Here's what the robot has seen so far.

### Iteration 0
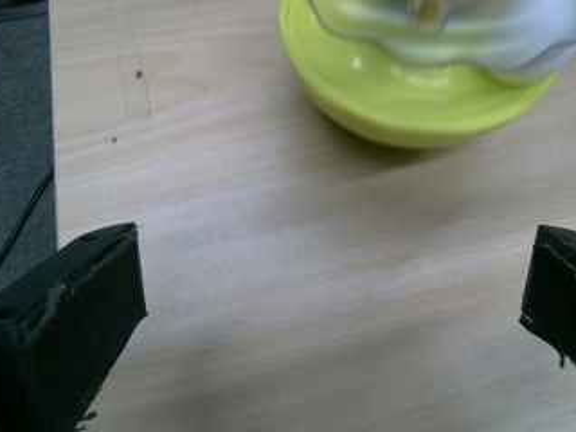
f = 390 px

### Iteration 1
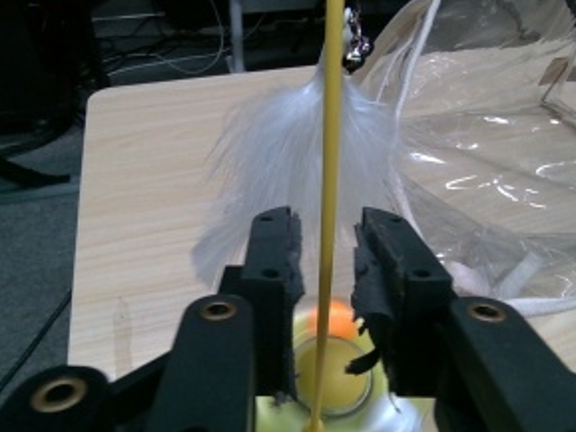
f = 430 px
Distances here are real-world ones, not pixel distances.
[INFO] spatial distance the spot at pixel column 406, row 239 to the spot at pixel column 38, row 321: 1.097 meters

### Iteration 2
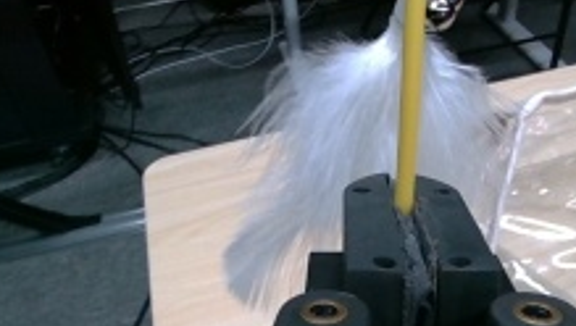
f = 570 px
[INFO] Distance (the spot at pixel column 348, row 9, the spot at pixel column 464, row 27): 0.475 meters
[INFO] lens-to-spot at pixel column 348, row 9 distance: 2.241 meters
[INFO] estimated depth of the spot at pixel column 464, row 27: 1.987 meters
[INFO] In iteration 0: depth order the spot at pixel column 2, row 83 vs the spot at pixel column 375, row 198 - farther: the spot at pixel column 2, row 83
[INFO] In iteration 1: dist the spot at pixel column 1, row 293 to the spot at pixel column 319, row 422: 1.128 meters
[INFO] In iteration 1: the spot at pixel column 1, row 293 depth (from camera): 1.035 meters
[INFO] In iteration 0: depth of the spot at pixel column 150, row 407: 0.114 meters
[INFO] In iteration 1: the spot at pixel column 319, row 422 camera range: 0.161 meters
